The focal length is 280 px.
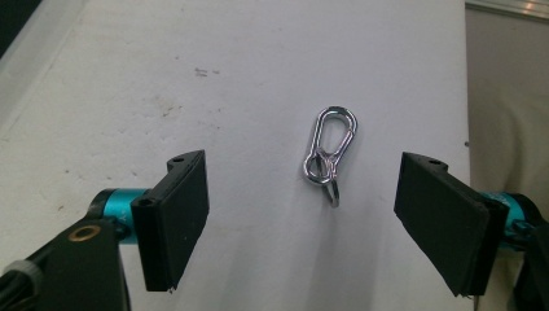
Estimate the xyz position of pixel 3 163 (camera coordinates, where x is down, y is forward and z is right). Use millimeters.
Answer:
(5, 160, -155)

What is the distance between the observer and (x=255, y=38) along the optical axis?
0.19m

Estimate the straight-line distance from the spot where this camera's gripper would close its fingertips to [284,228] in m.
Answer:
0.04

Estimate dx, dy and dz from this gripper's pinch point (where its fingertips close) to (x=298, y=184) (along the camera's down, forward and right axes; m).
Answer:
(0.008, 0.037, 0.003)

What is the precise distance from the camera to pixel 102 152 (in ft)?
0.53

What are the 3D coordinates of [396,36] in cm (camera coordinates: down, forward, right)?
(-7.8, 18.4, 8.1)

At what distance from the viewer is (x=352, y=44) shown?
0.18 metres

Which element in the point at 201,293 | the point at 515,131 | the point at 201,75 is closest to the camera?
the point at 201,293

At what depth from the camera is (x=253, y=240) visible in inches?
5.55

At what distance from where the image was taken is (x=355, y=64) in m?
0.18

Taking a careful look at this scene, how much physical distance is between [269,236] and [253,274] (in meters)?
0.02

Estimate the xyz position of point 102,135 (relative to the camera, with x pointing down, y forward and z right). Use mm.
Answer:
(-12, 164, -101)

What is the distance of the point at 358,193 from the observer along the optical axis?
14.8cm

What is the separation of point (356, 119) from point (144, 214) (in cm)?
12.9

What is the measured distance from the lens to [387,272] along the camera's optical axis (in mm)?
134

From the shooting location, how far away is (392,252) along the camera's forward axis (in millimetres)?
137

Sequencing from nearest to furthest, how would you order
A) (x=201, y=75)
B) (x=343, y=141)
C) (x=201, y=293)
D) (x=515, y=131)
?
(x=201, y=293) → (x=343, y=141) → (x=201, y=75) → (x=515, y=131)

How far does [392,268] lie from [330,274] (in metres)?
0.03

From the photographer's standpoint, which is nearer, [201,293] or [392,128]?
[201,293]

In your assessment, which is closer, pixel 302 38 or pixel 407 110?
pixel 407 110

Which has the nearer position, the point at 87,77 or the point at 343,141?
the point at 343,141

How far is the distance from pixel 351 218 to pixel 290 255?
0.04m

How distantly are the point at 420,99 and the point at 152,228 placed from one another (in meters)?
0.16

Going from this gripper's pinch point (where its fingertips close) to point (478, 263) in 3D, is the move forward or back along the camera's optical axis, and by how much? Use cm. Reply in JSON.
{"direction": "back", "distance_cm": 4.6}

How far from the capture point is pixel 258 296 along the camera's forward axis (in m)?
0.13

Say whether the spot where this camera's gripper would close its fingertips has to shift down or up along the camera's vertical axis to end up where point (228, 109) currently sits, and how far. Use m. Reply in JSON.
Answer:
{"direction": "up", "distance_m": 0.035}

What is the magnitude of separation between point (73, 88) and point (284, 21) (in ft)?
0.47
